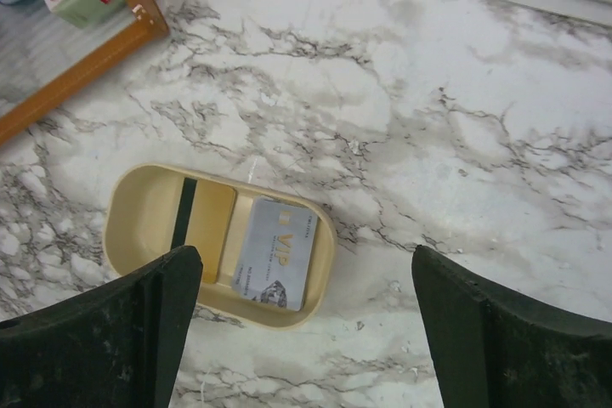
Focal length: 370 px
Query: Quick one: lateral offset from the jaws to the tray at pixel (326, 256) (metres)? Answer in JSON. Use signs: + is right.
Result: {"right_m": 0.013}
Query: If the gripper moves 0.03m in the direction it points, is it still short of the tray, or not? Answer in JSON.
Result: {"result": true}
